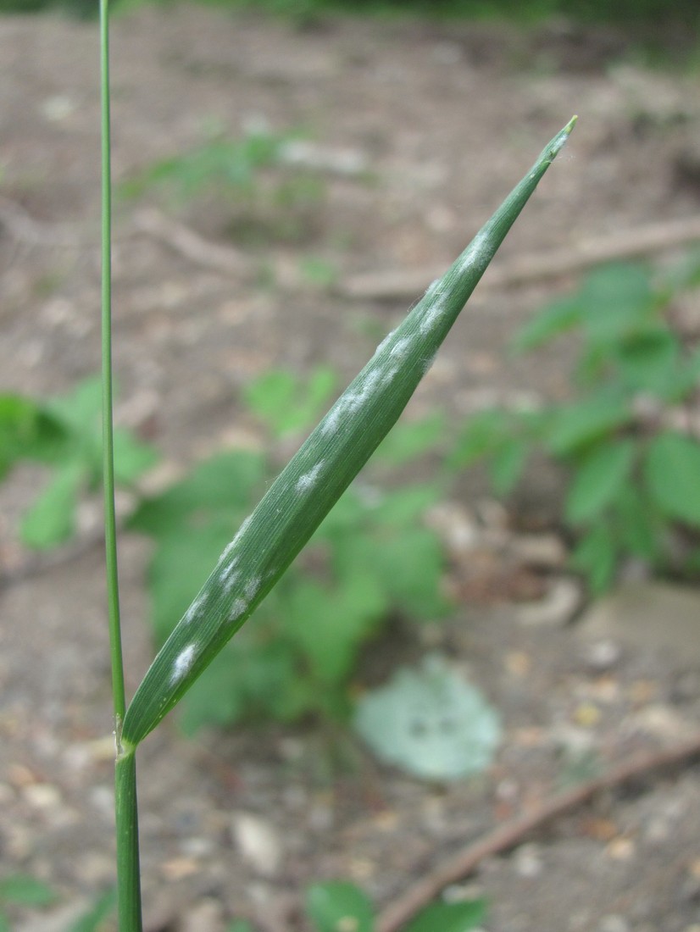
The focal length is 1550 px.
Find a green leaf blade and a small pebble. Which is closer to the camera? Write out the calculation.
Green leaf blade: pixel (318, 469), depth ≈ 25.7 cm
Small pebble: pixel (258, 842), depth ≈ 44.9 cm
Compare the depths: 25.7 < 44.9
Closer: green leaf blade
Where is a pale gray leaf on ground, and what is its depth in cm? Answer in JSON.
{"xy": [430, 723], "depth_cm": 50.0}
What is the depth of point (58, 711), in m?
0.496
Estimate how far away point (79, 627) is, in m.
0.529
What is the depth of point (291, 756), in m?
0.486
